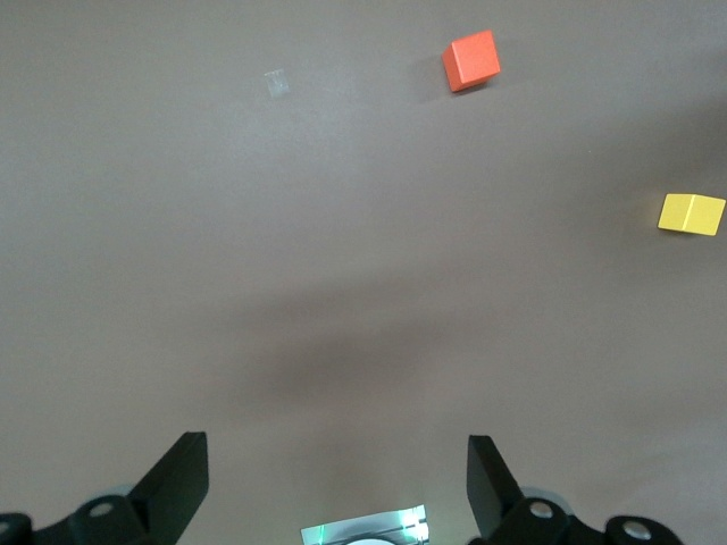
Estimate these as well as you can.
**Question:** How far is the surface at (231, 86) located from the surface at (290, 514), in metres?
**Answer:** about 0.615 m

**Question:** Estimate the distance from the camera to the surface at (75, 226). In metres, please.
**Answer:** about 0.557 m

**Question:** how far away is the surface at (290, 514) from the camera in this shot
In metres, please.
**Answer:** about 0.669 m

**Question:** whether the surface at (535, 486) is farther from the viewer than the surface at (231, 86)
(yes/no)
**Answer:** yes

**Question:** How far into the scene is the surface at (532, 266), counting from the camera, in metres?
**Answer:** about 0.624 m

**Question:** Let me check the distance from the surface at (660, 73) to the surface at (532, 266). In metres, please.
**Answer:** about 0.307 m

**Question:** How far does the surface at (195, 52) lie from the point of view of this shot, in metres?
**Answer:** about 0.530 m

